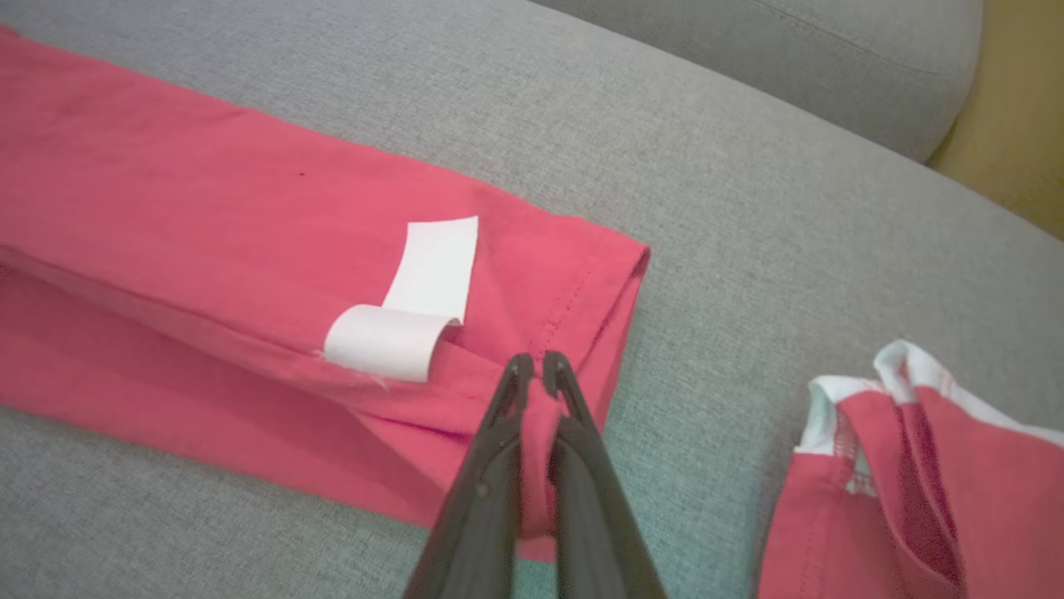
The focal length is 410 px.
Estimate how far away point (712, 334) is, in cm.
16.2
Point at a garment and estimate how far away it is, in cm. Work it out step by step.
Location: (204, 223)
Edges: (226, 467), (330, 137)
Size in pixels = √((330 − 226)² + (467 − 137)²) = 346 px
Physical size ≈ 13.0 cm
Distance = focal length × physical size ÷ size in pixels = 410 × 13.0 ÷ 346 = 15.4 cm
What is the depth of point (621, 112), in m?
0.205
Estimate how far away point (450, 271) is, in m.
0.134
